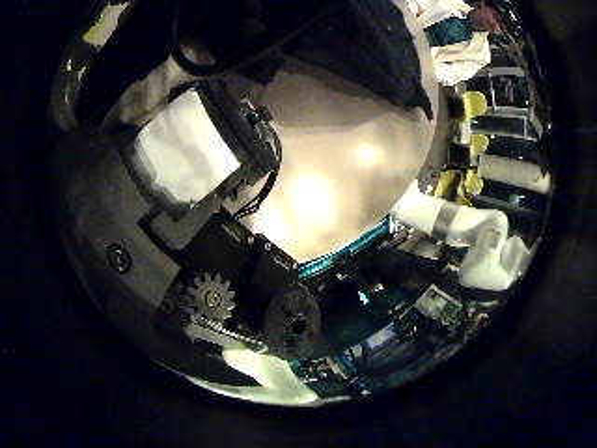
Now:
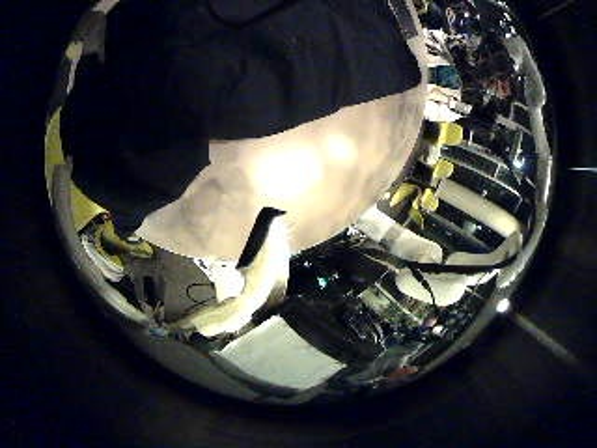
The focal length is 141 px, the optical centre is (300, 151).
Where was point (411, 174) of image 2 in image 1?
[448, 160]
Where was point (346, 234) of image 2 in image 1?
[388, 232]
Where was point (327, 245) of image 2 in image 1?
[367, 251]
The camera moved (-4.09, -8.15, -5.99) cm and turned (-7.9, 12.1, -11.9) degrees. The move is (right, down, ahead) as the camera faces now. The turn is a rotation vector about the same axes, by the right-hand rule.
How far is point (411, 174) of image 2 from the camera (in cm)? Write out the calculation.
Same point in image 1: (448, 160)
Lens distortion: too large to triangulate
Depth ≈ 243.6 cm
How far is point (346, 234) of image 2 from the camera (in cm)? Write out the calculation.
Same point in image 1: (388, 232)
Lens distortion: too large to triangulate
Depth ≈ 45.3 cm
